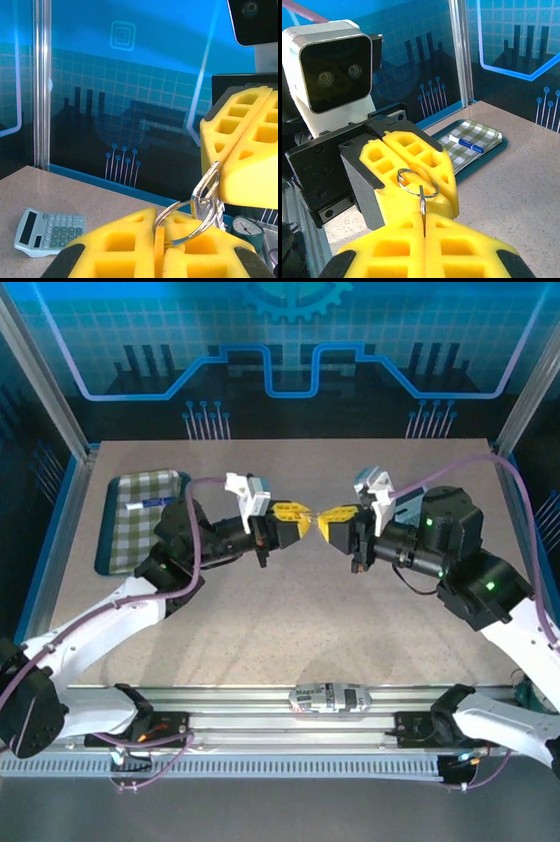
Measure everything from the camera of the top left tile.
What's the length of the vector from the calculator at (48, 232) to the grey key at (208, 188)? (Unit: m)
0.528m.
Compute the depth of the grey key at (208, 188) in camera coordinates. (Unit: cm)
8.8cm.
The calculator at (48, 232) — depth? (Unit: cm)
52.2cm.
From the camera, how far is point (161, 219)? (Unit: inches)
3.1in.
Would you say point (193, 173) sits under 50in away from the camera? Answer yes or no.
Yes.
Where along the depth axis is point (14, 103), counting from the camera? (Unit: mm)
703mm.
